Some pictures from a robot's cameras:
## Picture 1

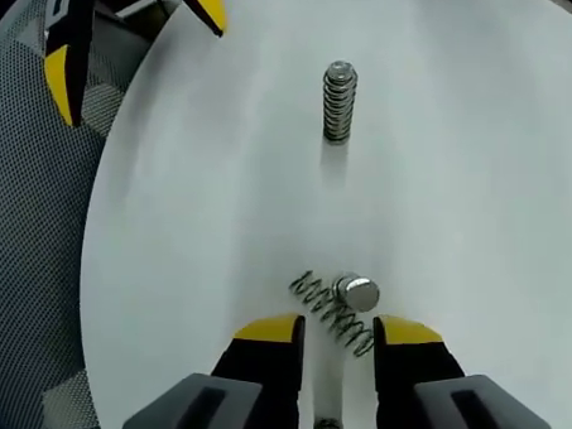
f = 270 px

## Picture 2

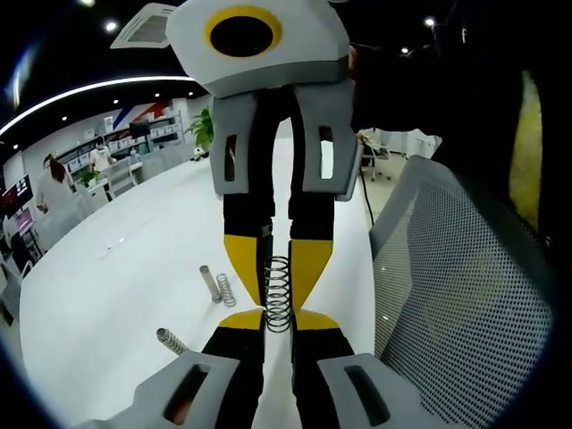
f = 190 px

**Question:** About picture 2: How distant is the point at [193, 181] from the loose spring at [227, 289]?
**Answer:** The distance is about 64.5 cm.

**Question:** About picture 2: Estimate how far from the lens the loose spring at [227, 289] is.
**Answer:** 24.0 cm.

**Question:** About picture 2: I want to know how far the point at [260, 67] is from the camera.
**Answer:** The point at [260, 67] sits about 6.5 cm away.

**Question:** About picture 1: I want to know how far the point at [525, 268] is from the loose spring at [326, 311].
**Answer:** About 13.2 cm, straight-line.

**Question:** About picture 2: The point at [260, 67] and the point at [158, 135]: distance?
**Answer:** Looks like 628.5 cm.

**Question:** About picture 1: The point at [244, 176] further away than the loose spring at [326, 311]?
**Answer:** yes

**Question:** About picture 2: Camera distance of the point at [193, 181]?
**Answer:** 74.1 cm.

